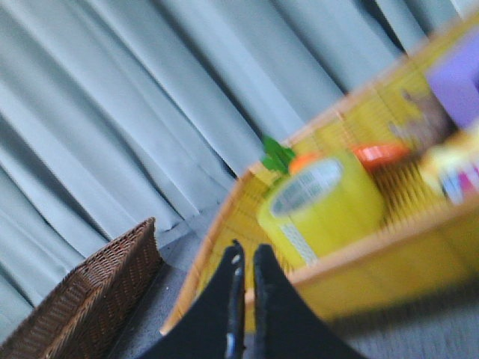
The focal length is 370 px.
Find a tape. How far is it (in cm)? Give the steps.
Pixel: (322, 203)
Endpoints: (267, 234), (373, 181)
Size in the image = √((373 − 267)² + (234 − 181)²) = 119 px
Physical size ≈ 10.8 cm
Depth = focal length × physical size / size in the image = 370 × 10.8 / 119 = 33.6 cm
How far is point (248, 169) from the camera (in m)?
0.521
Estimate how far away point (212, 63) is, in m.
0.650
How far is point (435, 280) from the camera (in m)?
0.227
